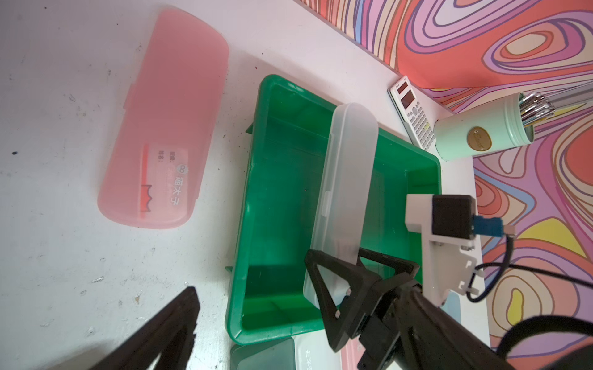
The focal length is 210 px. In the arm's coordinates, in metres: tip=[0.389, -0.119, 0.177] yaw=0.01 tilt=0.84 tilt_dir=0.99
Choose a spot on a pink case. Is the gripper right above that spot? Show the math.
Pink case: pixel (163, 122)
Spot straight below the gripper: (234, 264)
Error right in the picture ≈ -0.066 m
Error up in the picture ≈ 0.126 m
Picture right, in the arm's axes = (cos(yaw), sin(yaw)) = (cos(0.01), sin(0.01)) = (1.000, 0.010)
Picture up, in the arm's axes = (-sin(yaw), cos(yaw)) = (-0.010, 1.000)
Move = error right × picture right + error up × picture up = -0.066 × (1.000, 0.010) + 0.126 × (-0.010, 1.000) = (-0.067, 0.125) m
Goal = tip + move = (0.389, -0.119) + (-0.067, 0.125) = (0.322, 0.006) m
Length of the move = √((-0.067)² + 0.125²) = 0.142 m
Lined up (within 0.02 m)? 0.142 ≥ 0.02, so no
